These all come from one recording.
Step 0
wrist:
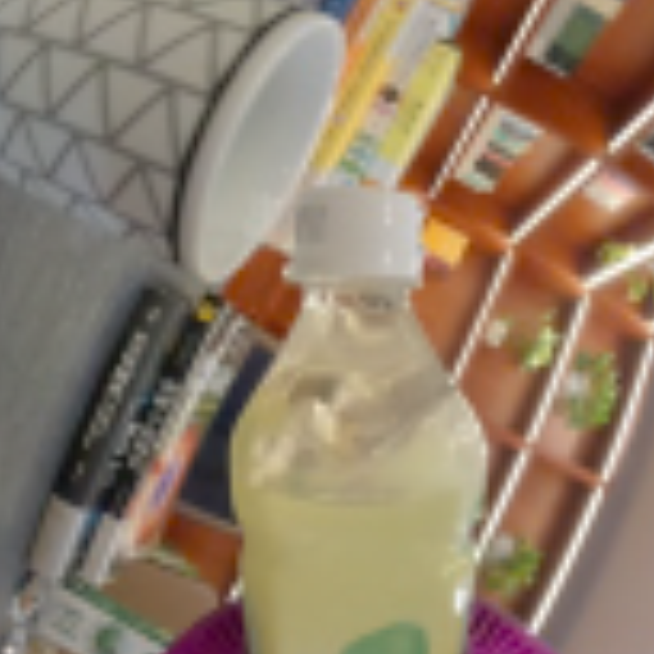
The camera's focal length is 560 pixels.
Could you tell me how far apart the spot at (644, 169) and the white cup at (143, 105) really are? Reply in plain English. Around 6.4 feet, point to point.
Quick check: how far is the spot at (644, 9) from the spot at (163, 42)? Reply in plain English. Roughly 5.6 feet.
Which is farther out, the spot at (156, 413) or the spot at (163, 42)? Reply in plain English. My answer is the spot at (156, 413).
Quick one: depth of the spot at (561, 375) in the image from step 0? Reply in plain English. It's about 7.7 feet away.
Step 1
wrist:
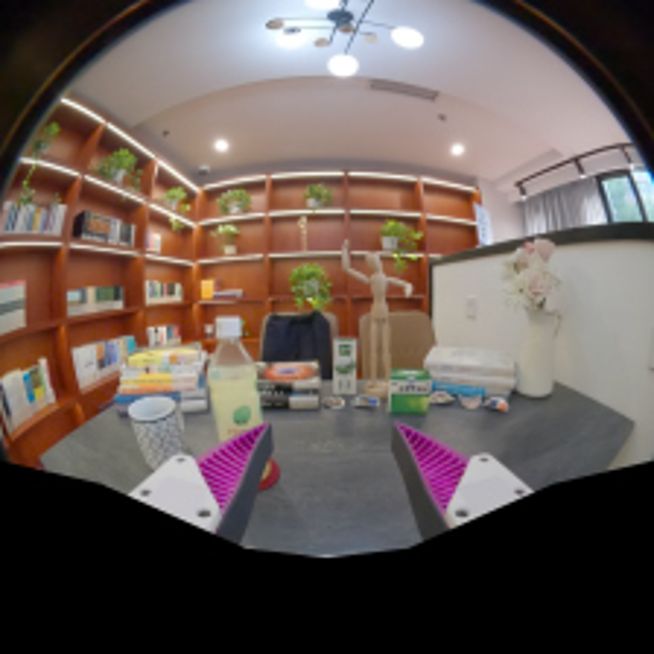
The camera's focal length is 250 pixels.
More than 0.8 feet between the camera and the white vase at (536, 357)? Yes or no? yes
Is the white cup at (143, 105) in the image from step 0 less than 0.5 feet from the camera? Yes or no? yes
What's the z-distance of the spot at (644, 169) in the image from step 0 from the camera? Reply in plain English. The spot at (644, 169) in the image from step 0 sits about 5.3 feet away.
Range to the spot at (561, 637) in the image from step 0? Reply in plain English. Estimated at 7.0 feet.
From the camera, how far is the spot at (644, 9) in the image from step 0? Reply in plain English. I'd say 4.0 feet.
